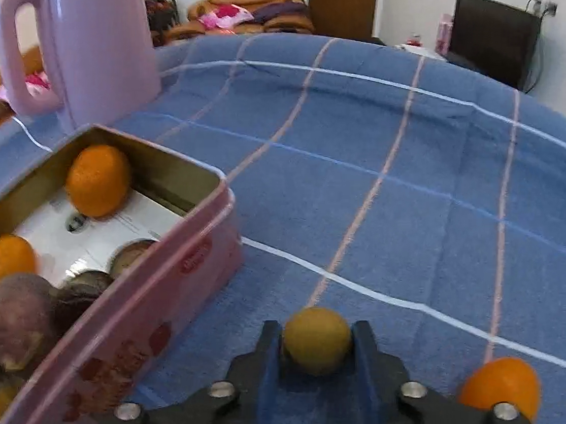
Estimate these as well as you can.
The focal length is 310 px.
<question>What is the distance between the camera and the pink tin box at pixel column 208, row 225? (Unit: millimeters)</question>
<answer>118 mm</answer>
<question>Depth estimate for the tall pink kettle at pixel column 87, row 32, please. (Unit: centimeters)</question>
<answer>18.6 cm</answer>
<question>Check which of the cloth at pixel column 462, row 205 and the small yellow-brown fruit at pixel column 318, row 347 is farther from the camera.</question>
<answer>The cloth</answer>
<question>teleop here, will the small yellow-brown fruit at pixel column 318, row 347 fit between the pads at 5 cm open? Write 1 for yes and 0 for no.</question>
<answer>1</answer>
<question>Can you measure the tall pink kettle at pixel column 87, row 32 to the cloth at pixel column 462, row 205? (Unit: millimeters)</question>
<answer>369 mm</answer>
